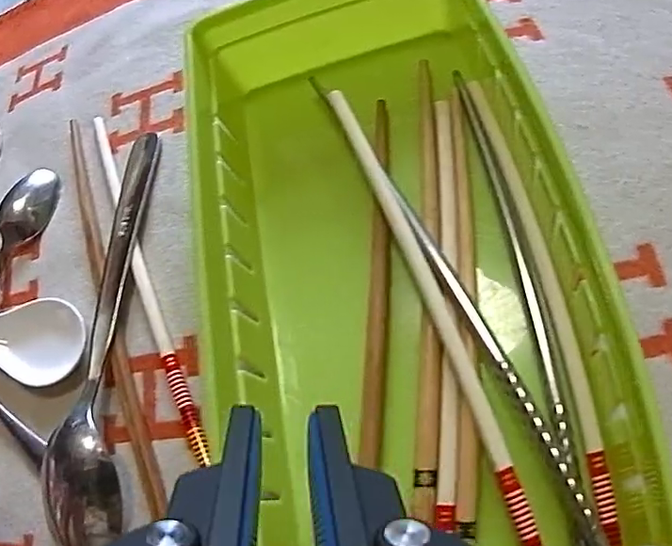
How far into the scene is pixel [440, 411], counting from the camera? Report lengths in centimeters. ~17.7 centimeters
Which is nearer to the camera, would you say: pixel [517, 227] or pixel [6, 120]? pixel [517, 227]
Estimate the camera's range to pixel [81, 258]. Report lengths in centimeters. ~25.2 centimeters
